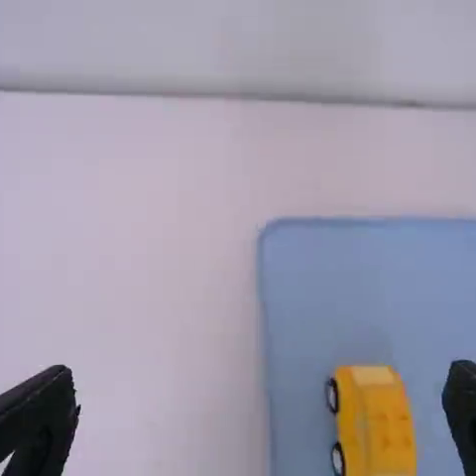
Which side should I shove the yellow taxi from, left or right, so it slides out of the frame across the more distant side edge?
Right.
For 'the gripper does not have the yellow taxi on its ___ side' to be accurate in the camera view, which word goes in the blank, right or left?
Left.
